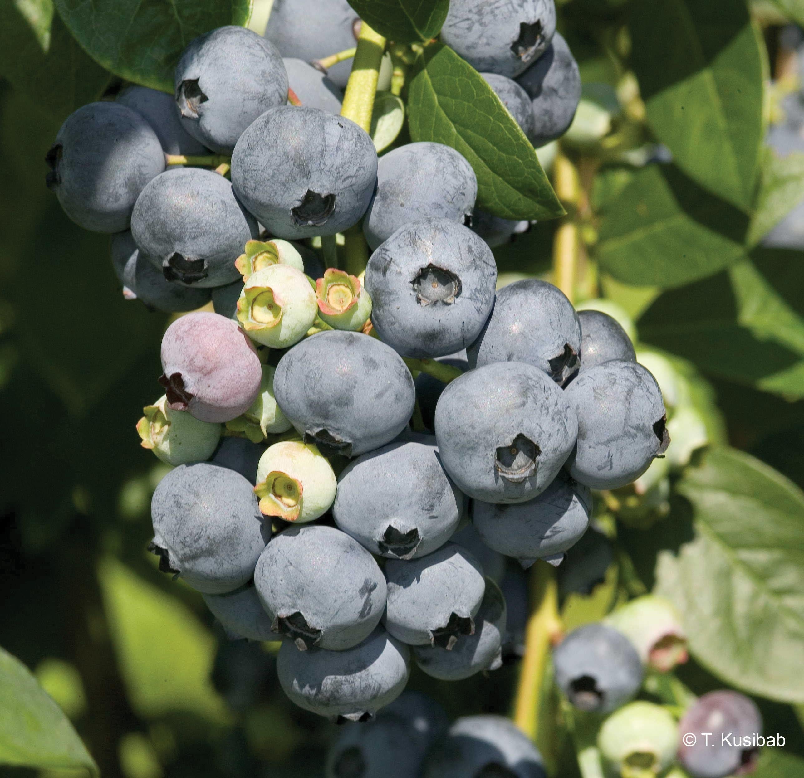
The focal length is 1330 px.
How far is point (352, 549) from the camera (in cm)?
15.5
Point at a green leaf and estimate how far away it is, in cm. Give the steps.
Pixel: (478, 136)
Edges: (419, 59), (544, 218)
Apparent size = sqrt((544 - 419)^2 + (218 - 59)^2) = 202 px
True size ≈ 2.6 cm
Depth = focal length * true size / apparent size = 1330 * 2.6 / 202 = 17.1 cm
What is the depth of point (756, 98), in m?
0.222
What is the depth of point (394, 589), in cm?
16.0
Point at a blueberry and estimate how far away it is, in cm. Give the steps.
Pixel: (304, 171)
Edges: (232, 160), (375, 182)
Apparent size = sqrt((375 - 232)^2 + (182 - 160)^2) = 145 px
True size ≈ 1.7 cm
Depth = focal length * true size / apparent size = 1330 * 1.7 / 145 = 15.6 cm
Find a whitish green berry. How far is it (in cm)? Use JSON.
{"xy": [177, 434], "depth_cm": 15.9}
